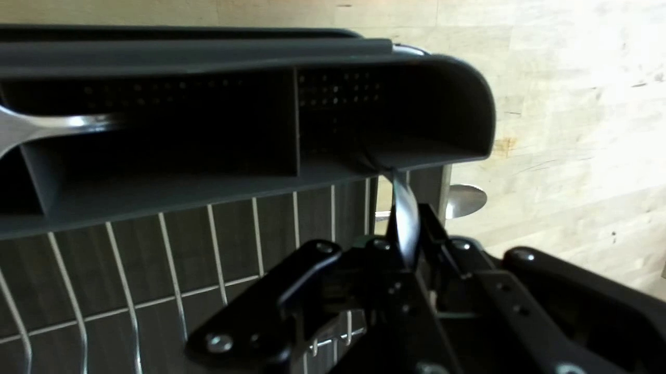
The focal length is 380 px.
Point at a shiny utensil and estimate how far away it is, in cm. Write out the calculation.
Location: (468, 198)
Edge pixels: (466, 184), (466, 215)
Size in the image = 215 - 184 = 31 px
Real size ≈ 3.4 cm
Depth = focal length * real size / size in the image = 380 * 3.4 / 31 = 41.7 cm
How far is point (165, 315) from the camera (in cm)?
27.5
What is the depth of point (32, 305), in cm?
23.6
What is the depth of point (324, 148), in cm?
20.1
